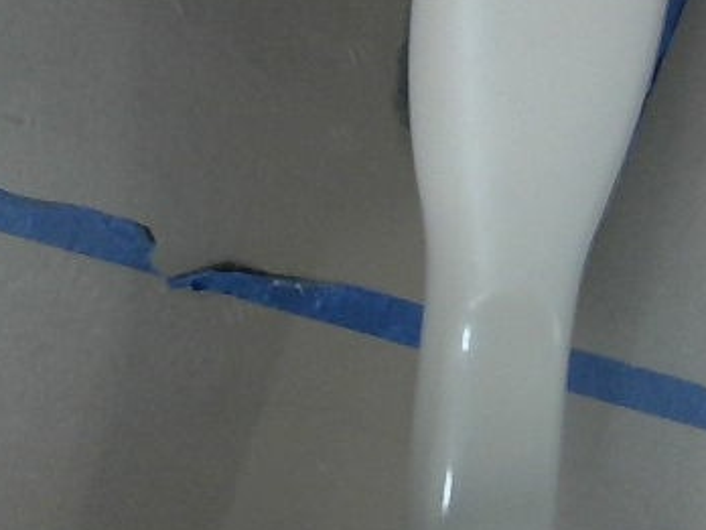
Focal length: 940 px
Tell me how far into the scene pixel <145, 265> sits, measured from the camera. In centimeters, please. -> 19.9
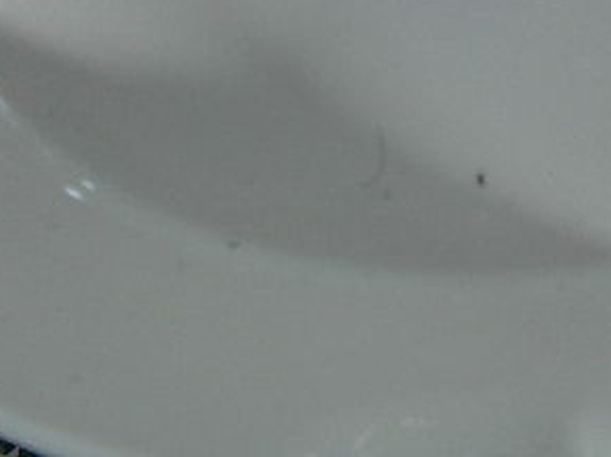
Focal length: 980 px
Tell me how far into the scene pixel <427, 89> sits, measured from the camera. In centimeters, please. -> 16.5
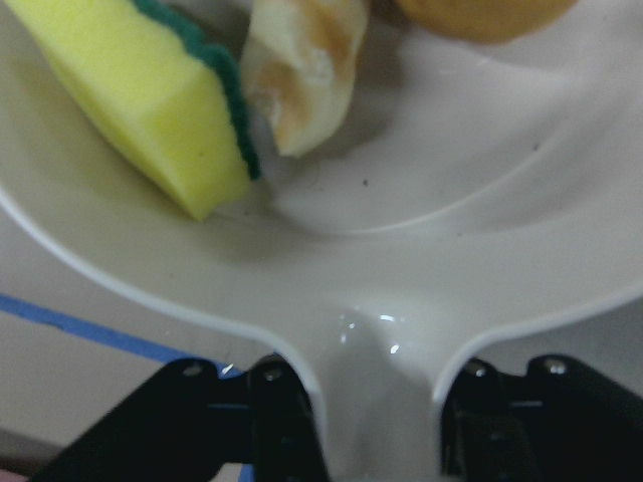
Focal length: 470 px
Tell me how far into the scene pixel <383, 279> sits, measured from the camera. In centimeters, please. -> 14.6
